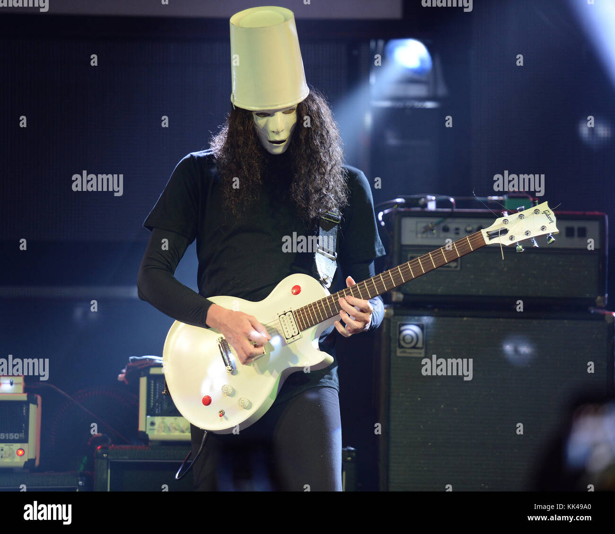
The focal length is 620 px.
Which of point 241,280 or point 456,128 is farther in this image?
point 456,128

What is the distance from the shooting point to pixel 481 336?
2.41m

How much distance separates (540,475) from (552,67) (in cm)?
190

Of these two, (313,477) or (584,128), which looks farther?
(584,128)

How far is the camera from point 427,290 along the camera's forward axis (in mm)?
2461

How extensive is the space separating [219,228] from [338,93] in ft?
4.50

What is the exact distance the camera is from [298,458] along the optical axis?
5.65ft

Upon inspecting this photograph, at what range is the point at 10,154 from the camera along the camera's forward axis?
2.97 metres

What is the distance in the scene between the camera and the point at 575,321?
7.92 feet

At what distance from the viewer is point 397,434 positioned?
93.6 inches

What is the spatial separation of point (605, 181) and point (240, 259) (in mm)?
2029

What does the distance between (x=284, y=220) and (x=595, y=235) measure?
1321 millimetres

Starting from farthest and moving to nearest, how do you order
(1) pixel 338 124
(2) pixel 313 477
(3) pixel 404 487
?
(1) pixel 338 124, (3) pixel 404 487, (2) pixel 313 477

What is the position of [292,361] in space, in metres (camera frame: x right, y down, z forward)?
(-0.04, 0.27, 1.80)

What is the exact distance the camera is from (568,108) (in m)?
2.98

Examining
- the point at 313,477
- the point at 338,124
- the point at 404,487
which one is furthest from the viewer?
the point at 338,124

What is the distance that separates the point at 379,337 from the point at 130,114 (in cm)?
162

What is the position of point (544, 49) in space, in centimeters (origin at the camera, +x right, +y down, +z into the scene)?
(115, -105, 299)

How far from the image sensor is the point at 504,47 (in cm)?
299

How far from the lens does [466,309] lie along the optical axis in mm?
2445

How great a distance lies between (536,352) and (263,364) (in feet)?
3.86

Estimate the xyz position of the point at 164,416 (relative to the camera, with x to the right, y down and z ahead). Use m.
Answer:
(-0.58, 0.61, 2.51)

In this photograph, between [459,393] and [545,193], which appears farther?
[545,193]
